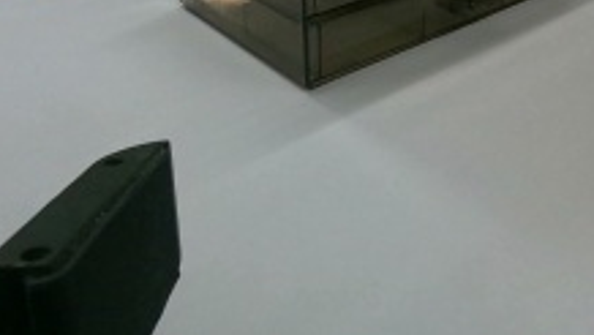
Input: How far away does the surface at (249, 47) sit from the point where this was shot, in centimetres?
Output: 31.8 centimetres
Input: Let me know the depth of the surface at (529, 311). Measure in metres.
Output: 0.182 metres
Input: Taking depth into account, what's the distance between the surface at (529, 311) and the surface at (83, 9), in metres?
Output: 0.318 metres
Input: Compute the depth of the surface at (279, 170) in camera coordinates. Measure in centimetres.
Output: 24.4 centimetres
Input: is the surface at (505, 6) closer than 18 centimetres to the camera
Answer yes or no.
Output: No
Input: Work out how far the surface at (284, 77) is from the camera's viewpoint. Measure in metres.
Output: 0.301 metres
